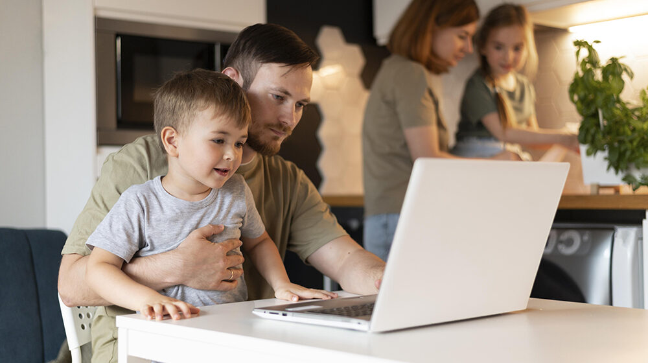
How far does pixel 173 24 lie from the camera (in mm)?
2760

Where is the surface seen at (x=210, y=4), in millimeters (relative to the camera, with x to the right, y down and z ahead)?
(-462, -722, 2846)

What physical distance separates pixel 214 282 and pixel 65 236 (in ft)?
2.41

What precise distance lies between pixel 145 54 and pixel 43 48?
1.32 feet

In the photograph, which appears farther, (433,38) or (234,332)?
(433,38)

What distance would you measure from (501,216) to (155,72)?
6.98 ft

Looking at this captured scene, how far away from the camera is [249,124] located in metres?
1.24

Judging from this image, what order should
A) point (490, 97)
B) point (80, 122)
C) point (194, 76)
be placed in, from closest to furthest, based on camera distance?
point (194, 76) < point (80, 122) < point (490, 97)

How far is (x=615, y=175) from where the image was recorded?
2.15 m

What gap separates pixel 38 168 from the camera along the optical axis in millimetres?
2715

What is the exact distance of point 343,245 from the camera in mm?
1416

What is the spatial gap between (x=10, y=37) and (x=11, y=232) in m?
1.33

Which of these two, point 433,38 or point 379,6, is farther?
point 379,6

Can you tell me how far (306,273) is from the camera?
3.24 metres

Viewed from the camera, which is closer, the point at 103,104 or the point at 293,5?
the point at 103,104

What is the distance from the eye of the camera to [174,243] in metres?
1.14

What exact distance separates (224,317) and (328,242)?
54 cm

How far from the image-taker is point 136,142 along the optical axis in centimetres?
134

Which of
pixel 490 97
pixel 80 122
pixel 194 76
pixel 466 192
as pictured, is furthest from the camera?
pixel 490 97

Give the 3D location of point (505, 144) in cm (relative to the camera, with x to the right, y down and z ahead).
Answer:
(81, -16, 310)

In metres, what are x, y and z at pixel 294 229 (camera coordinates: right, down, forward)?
(-0.06, 0.10, 1.47)

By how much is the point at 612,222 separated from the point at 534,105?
916 mm

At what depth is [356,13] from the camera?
364cm
